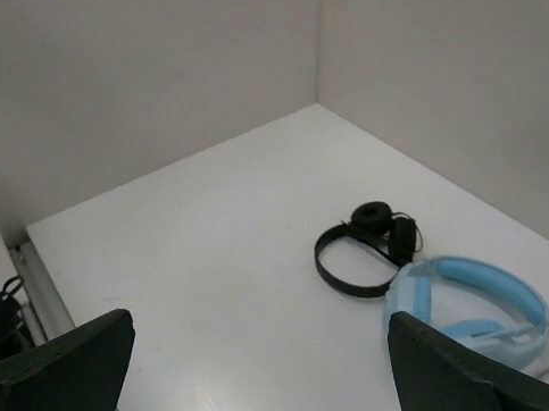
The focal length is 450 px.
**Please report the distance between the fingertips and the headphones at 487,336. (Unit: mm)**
Approx. 439 millimeters.

